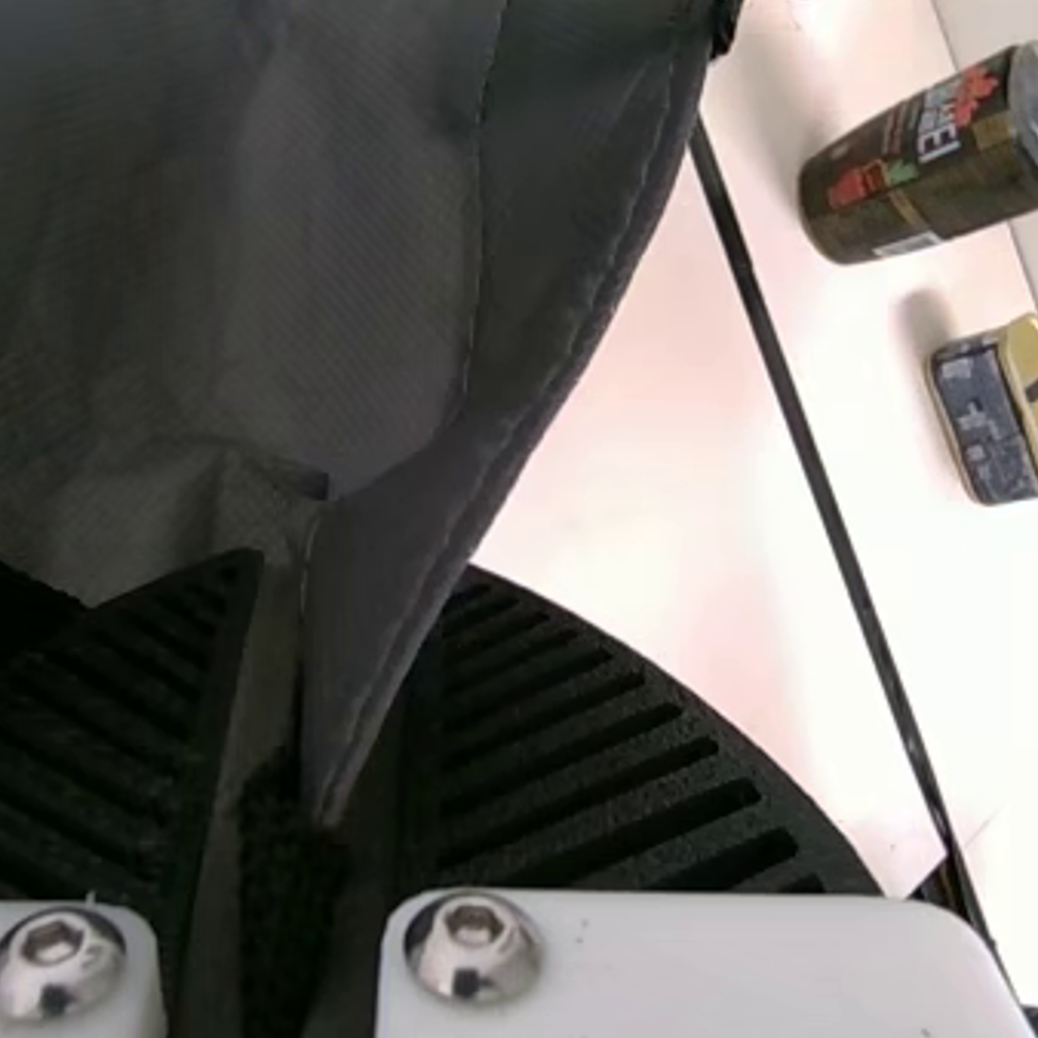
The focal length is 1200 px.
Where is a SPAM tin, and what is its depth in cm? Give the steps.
Location: (1008, 416)
Endpoints: (982, 336), (1037, 496)
Apparent size = sqrt((1037 - 982)^2 + (496 - 336)^2) = 169 px
True size ≈ 9.2 cm
Distance = focal length * true size / apparent size = 1200 * 9.2 / 169 = 65.3 cm
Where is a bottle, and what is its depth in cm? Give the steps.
Location: (947, 158)
Endpoints: (950, 76), (1020, 216)
Apparent size = sqrt((1020 - 950)^2 + (216 - 76)^2) = 157 px
True size ≈ 7.4 cm
Distance = focal length * true size / apparent size = 1200 * 7.4 / 157 = 56.6 cm
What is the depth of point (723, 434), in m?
0.54
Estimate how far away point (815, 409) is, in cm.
58.7
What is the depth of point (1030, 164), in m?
0.53
